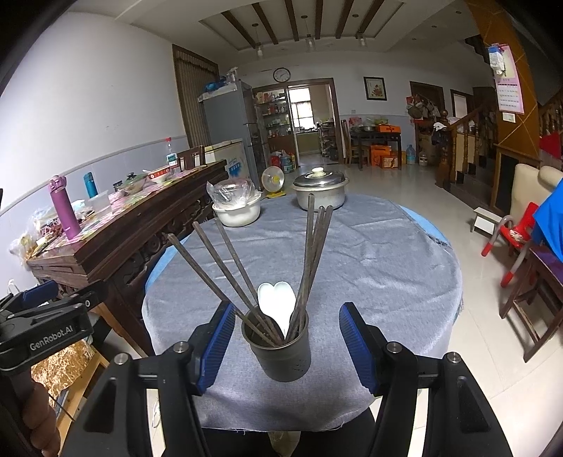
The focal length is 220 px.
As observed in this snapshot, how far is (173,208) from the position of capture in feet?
2.305

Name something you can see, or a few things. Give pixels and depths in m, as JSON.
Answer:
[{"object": "round bench", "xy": [369, 253], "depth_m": 0.488}, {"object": "dark cylindrical metal holder", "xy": [278, 351], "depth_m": 0.215}]

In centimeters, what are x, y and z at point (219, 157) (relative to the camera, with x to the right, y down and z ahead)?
(-63.2, -86.6, 188.0)

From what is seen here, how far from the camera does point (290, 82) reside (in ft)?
12.011

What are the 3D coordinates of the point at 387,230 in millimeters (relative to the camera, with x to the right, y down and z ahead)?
(292, -50, 571)

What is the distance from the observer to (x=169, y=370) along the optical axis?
0.061 meters

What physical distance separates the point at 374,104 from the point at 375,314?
16.348 ft

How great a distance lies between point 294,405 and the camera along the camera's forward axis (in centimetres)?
23.2

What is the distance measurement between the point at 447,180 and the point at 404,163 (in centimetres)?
179.1

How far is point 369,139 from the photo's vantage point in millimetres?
3728

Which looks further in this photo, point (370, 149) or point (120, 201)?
point (370, 149)

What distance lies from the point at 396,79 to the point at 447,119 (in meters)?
2.237

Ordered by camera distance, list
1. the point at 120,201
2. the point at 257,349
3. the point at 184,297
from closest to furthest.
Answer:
the point at 257,349 < the point at 184,297 < the point at 120,201

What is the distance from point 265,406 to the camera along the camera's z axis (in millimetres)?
238

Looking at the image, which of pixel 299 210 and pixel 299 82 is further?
pixel 299 82

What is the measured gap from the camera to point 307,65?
3.380 metres

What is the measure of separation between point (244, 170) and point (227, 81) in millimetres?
1507

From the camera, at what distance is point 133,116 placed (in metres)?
1.348
